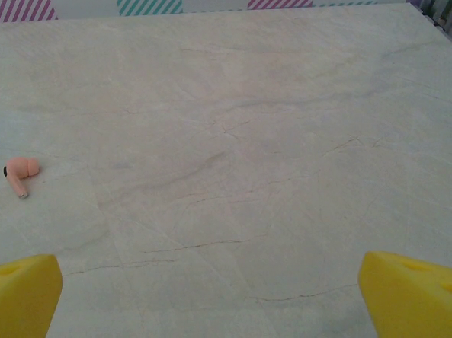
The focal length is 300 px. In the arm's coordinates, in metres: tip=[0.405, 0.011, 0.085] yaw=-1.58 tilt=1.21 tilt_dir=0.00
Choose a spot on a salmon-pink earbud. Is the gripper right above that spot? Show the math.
Salmon-pink earbud: pixel (19, 168)
Going straight down, the gripper lands at: (215, 329)
Gap right in the picture ≈ -0.135 m
Gap up in the picture ≈ 0.099 m
Picture right, in the arm's axes = (cos(yaw), sin(yaw)) = (cos(-1.58), sin(-1.58)) = (-0.009, -1.000)
Picture up, in the arm's axes = (-sin(yaw), cos(yaw)) = (1.000, -0.009)
Move = gap right × picture right + gap up × picture up = -0.135 × (-0.009, -1.000) + 0.099 × (1.000, -0.009) = (0.100, 0.134) m
Target = tip + move = (0.405, 0.011) + (0.100, 0.134) = (0.505, 0.145) m
Distance to move = √(0.100² + 0.134²) = 0.167 m
Lined up (within 0.02 m)? 0.167 ≥ 0.02, so no
